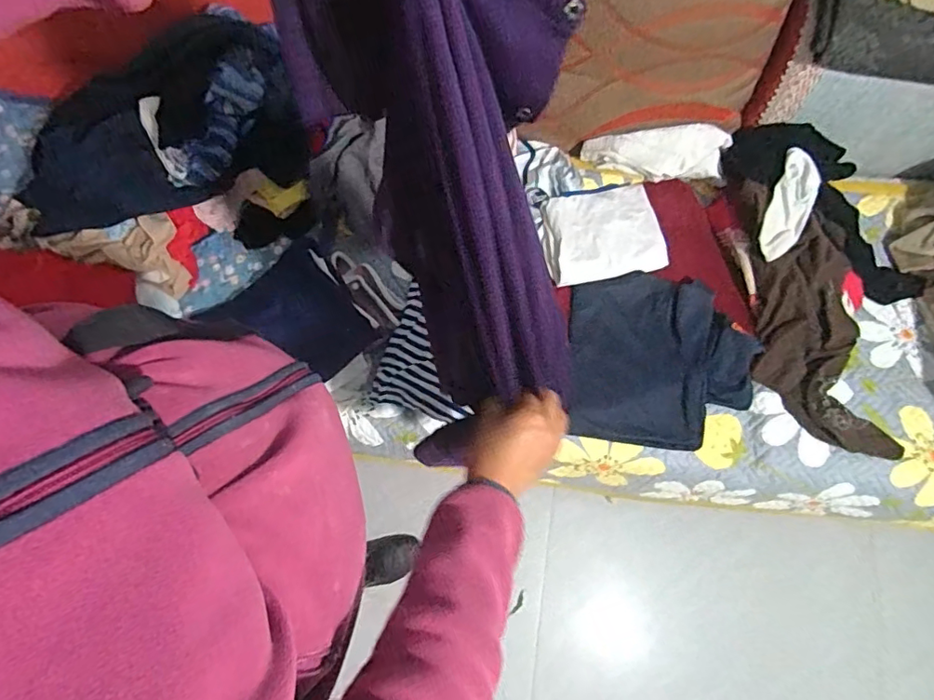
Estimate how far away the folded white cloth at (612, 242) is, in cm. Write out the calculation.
Opposite edges: (542, 244), (659, 223)
Physical span: about 23.2 cm
Span in pixels = sqrt((659 - 542)^2 + (244 - 223)^2) = 119 px
Focal length: about 530 px
Depth = focal length * physical span / span in pixels = 530 * 23.2 / 119 = 103.3 cm
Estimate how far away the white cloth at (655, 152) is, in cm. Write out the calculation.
Opposite edges: (579, 152), (732, 144)
Physical span: about 31.0 cm
Span in pixels = sqrt((732 - 579)^2 + (152 - 144)^2) = 153 px
Depth = focal length * physical span / span in pixels = 530 * 31.0 / 153 = 107.4 cm
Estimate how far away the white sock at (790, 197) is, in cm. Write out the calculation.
Opposite edges: (806, 152), (766, 261)
Physical span: about 20.9 cm
Span in pixels = sqrt((806 - 766)^2 + (261 - 152)^2) = 116 px
Depth = focal length * physical span / span in pixels = 530 * 20.9 / 116 = 95.5 cm
